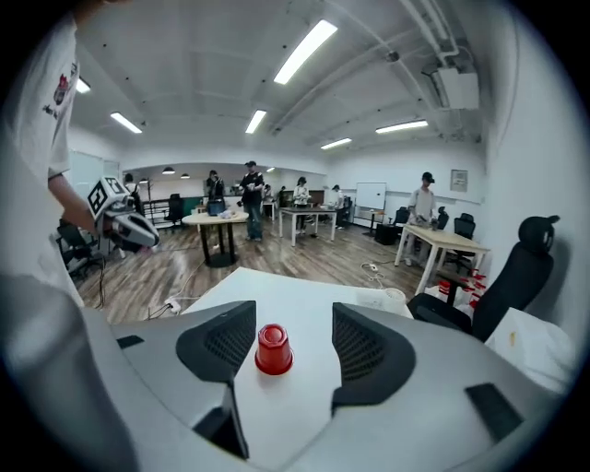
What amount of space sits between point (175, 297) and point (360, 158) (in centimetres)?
648.8

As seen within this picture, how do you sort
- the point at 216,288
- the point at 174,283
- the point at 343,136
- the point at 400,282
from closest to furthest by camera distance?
1. the point at 216,288
2. the point at 174,283
3. the point at 400,282
4. the point at 343,136

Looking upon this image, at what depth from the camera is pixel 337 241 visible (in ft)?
11.14

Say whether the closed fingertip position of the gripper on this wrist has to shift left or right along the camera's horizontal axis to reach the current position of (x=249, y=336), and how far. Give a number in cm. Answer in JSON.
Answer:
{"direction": "left", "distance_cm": 2.3}

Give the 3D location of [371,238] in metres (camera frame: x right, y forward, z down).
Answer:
(2.314, 3.793, 0.122)

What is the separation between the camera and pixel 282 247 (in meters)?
2.94

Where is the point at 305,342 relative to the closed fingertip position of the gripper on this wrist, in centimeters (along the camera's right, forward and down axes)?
(3.4, 14.4, 17.6)

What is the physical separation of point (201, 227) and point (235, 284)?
1.83 m

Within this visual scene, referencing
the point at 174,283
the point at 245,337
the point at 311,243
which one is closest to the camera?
the point at 245,337

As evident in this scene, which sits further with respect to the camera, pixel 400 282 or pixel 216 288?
pixel 400 282

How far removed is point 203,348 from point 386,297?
434 millimetres

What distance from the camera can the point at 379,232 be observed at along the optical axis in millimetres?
3420

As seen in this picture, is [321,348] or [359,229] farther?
[359,229]

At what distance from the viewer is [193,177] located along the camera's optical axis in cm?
497.2

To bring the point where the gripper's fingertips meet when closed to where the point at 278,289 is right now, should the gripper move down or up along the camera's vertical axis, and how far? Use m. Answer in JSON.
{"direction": "down", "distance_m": 0.123}

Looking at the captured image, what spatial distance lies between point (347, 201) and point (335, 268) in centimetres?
374.9

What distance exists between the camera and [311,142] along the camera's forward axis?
17.005ft

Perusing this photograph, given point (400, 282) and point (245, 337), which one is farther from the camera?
point (400, 282)

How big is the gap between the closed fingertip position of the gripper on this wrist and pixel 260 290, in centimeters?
34.3

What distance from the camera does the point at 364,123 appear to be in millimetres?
3245

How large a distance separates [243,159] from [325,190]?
4.14 m

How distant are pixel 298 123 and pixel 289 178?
2.80 meters

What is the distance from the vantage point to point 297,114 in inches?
124.55

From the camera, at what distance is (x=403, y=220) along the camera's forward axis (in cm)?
352.3

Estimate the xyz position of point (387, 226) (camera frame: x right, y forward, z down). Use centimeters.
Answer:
(245.3, 318.9, -20.3)

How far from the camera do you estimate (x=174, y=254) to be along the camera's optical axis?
2.15m

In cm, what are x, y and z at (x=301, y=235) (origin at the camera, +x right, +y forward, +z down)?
(25.8, 383.8, 3.8)
